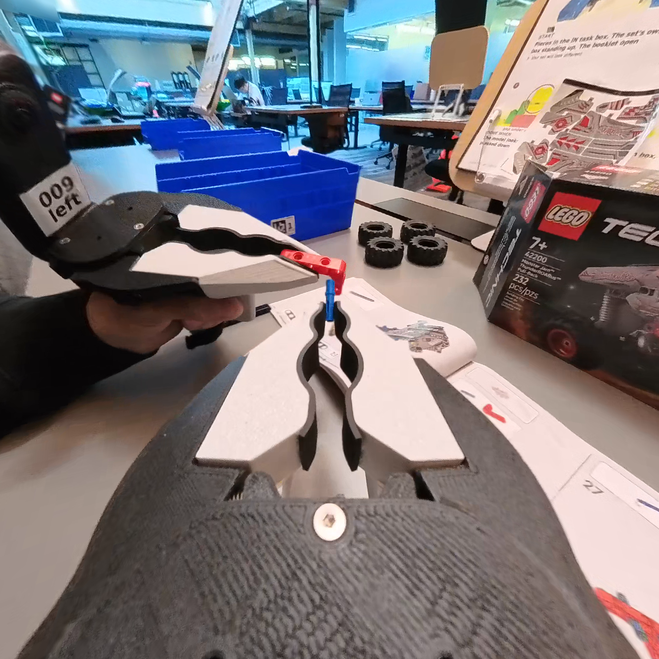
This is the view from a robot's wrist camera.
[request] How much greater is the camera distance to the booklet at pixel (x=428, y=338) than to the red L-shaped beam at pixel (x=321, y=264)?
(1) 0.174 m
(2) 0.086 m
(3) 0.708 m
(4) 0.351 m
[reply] 2
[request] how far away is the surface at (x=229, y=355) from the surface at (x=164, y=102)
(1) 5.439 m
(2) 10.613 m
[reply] 1
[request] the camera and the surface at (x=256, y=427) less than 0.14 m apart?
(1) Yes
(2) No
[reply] 1
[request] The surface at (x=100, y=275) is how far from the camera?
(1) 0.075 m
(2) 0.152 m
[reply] 2
